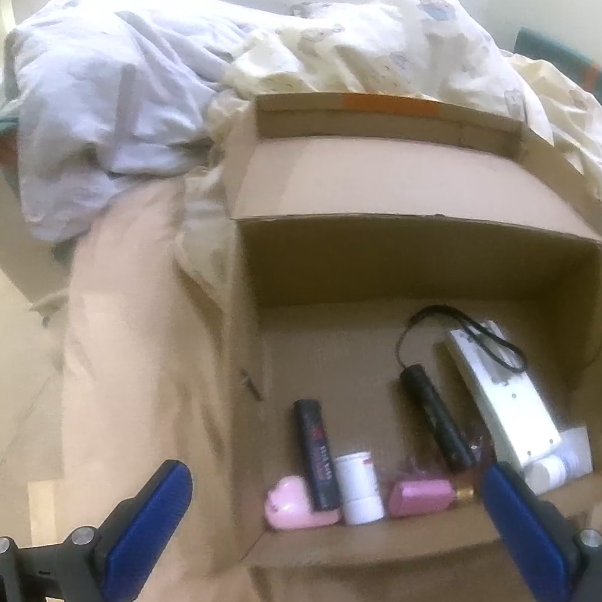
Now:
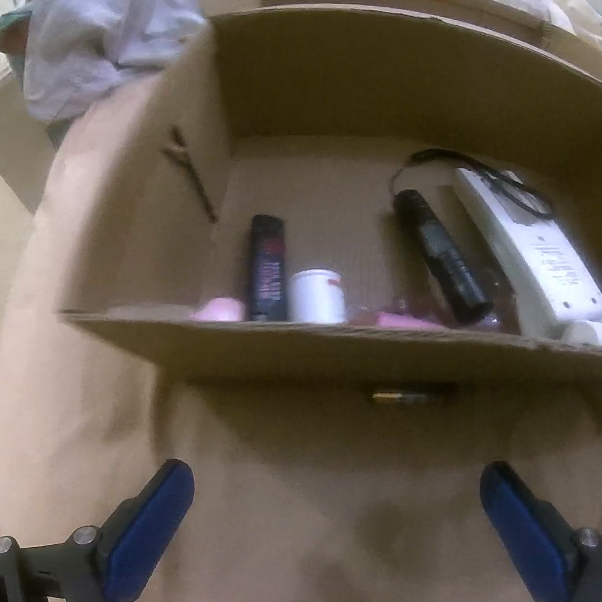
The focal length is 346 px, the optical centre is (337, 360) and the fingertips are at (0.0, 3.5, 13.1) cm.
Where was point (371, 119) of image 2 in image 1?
[377, 289]
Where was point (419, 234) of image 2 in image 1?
[423, 410]
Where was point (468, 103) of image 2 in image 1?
[459, 271]
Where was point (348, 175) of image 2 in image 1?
[362, 346]
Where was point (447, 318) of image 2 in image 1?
[444, 470]
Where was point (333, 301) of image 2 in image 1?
[369, 477]
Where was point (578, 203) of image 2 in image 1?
[546, 323]
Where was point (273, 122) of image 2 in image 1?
[293, 296]
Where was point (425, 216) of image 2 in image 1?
[426, 394]
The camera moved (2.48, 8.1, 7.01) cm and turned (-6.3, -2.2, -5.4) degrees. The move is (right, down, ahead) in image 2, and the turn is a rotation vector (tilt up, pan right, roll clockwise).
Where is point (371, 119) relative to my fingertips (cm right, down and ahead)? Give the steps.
In image 1: (377, 289)
Lens distortion: too large to triangulate
Depth by eye ≈ 19.2 cm
Right of the camera ≈ 2.4 cm
Down from the camera ≈ -16.3 cm
From the fingertips = (right, down, depth) - fingertips = (2.4, -16.3, 19.2) - (0.0, 3.5, 13.1) = (2.4, -19.8, 6.1) cm
Would the fingertips close on that exact spot? no
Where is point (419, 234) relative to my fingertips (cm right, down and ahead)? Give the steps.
In image 1: (423, 410)
Lens distortion: too large to triangulate
Depth by eye ≈ 17.0 cm
Right of the camera ≈ 4.3 cm
Down from the camera ≈ -6.6 cm
From the fingertips = (right, down, depth) - fingertips = (4.3, -6.6, 17.0) - (0.0, 3.5, 13.1) = (4.3, -10.1, 3.9) cm
Would the fingertips close on that exact spot? no
